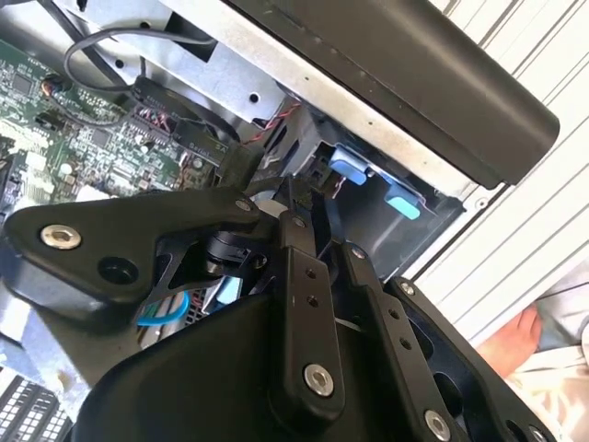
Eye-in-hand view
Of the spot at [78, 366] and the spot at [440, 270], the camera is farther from the spot at [440, 270].
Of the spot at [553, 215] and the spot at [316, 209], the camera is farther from the spot at [553, 215].
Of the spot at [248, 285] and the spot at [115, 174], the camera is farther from the spot at [115, 174].
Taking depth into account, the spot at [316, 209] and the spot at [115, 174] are 210 millimetres apart.
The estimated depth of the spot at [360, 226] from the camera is 232 millimetres.
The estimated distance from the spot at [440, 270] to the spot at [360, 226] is 199 millimetres.
